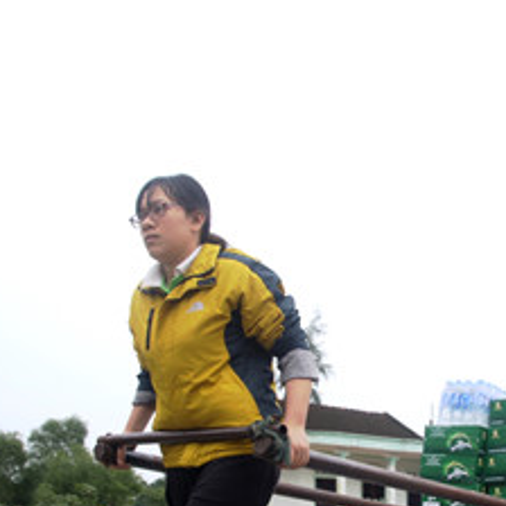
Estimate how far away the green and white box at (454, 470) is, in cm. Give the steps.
Edges: (419, 468), (482, 471)
True span: about 38.3 cm
Span in pixels = sqrt((482 - 419)^2 + (471 - 468)^2) = 63 px
Focal length: about 790 px
Depth = focal length * true span / span in pixels = 790 * 38.3 / 63 = 480.3 cm
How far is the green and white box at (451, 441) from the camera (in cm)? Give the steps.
Edges: (423, 439), (485, 439)
True span: about 38.2 cm
Span in pixels = 485 - 423 = 62 px
Depth = focal length * true span / span in pixels = 790 * 38.2 / 62 = 486.7 cm
